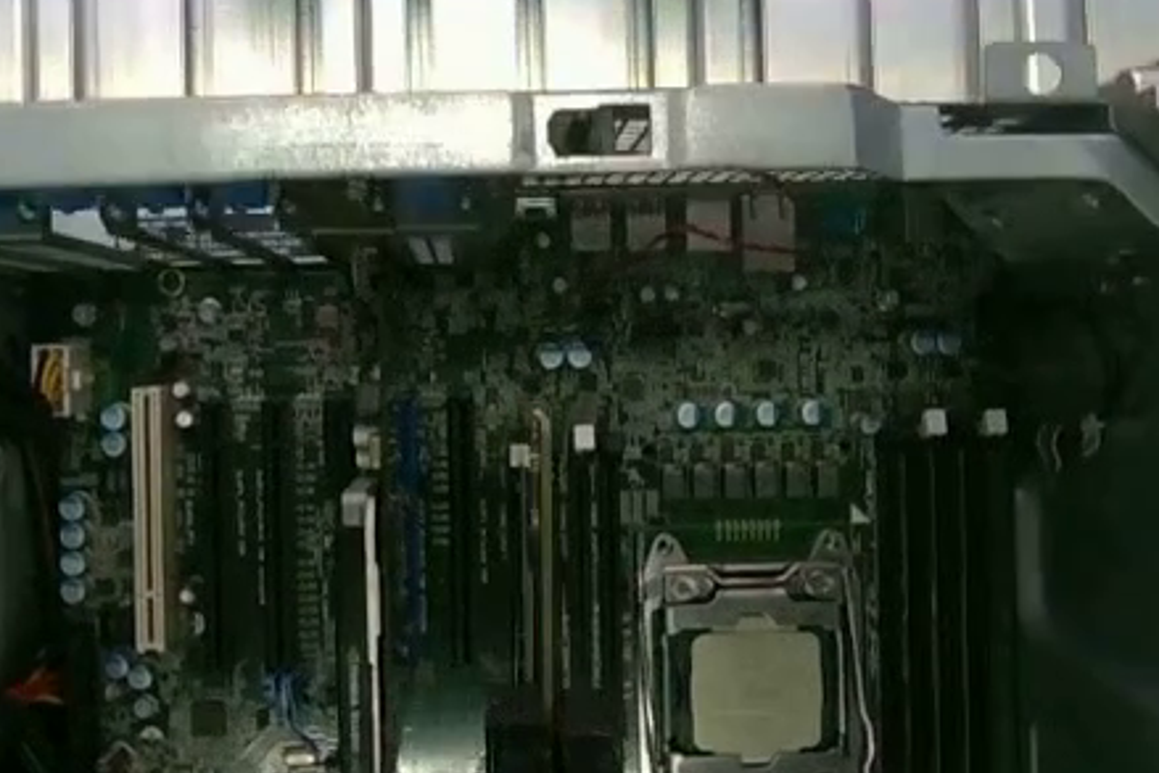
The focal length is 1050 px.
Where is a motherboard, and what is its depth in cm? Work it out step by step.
Pixel: (413, 465)
Endpoints: (59, 565), (922, 483)
Size in pixels = sqrt((922 - 59)^2 + (565 - 483)^2) = 867 px
Physical size: about 28.8 cm
Depth = focal length * physical size / size in pixels = 1050 * 28.8 / 867 = 34.9 cm
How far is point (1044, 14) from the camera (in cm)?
37.7
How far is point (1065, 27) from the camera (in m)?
0.38
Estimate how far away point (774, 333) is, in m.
0.35
